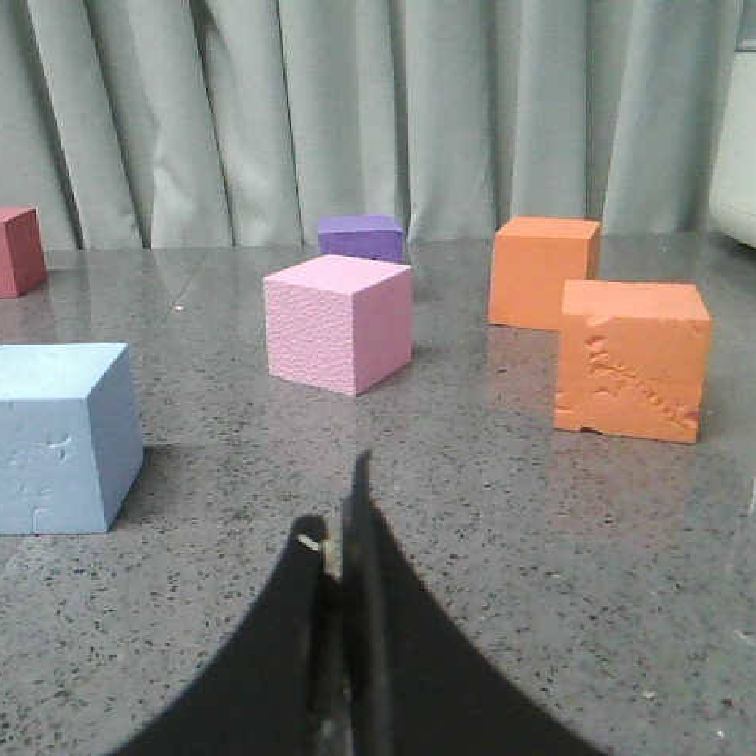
<question>What's the remaining forward stroke to the resting block seen at [35, 424], in mm? Number only.</question>
<answer>165</answer>
<question>My fingers vs the resting block seen at [35, 424]: how far apart, left to right, in mm?</question>
<answer>left 113</answer>
<question>need to line the fingers up with the purple cube seen at [374, 237], which way, left or right?</question>
<answer>right</answer>
<question>Approach-axis distance from fingertips to the purple cube seen at [374, 237], please. In mm, please. Number only.</question>
<answer>439</answer>
